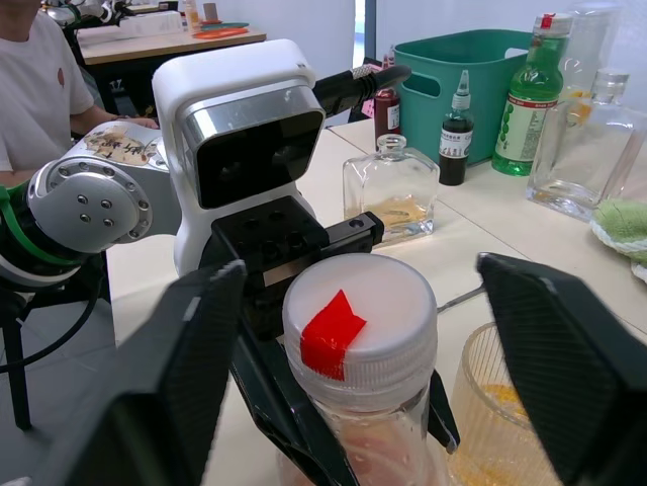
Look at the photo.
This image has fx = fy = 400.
quick q: the spot at pixel (17, 64) farther from cam than the spot at pixel (157, 180)? Write 1 for yes and 0 for no. Answer: 1
The person near (35, 82) is less than 2000 mm from camera, true? Write 1 for yes and 0 for no. Answer: 1
Report the point-to-point distance between the spot at pixel (476, 109) and the spot at pixel (291, 97). Answer: Somewhere around 472 mm.
